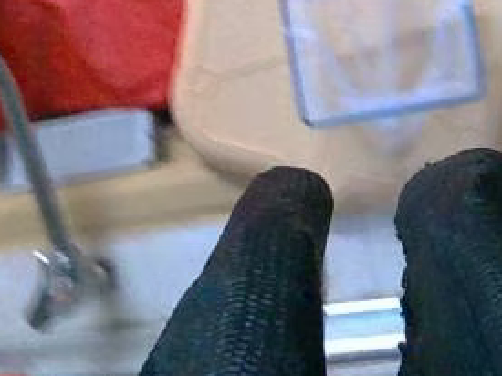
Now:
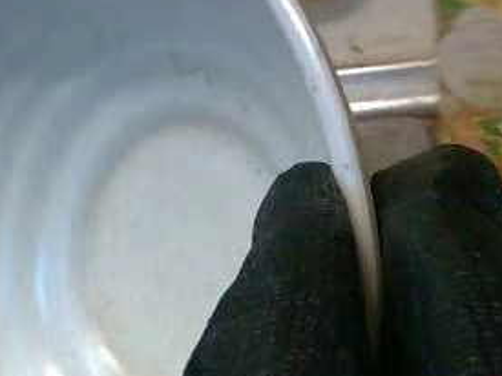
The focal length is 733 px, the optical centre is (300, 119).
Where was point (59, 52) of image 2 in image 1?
hidden
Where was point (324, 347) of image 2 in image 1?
on the gripper
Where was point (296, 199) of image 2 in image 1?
on the gripper
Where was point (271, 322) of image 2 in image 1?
on the gripper
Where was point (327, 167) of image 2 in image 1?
on the gripper
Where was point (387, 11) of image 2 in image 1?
out of view
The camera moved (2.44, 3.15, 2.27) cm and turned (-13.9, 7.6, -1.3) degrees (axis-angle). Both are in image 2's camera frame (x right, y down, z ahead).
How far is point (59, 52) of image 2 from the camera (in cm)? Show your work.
In image 1: hidden, so can't triangulate
Estimated depth ≈ 17.5 cm
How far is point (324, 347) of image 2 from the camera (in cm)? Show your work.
In image 1: it moves with the camera, so can't triangulate
Estimated depth ≈ 6.1 cm
